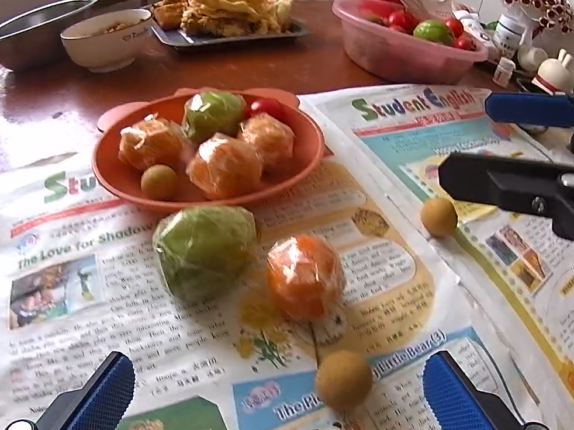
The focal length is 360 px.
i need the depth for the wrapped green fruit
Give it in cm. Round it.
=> Looks like 16 cm.
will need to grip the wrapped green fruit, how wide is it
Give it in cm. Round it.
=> Around 5 cm across.
